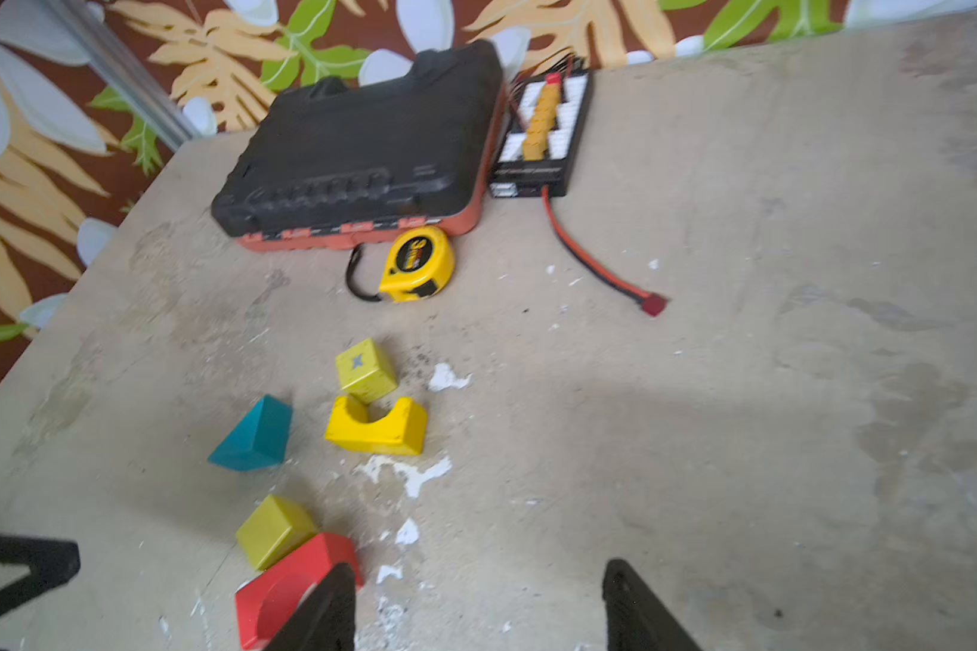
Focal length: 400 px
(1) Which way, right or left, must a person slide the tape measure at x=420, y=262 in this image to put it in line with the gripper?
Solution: right
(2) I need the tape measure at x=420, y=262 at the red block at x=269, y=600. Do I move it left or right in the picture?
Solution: left
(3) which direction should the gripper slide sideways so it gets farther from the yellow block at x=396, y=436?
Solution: right
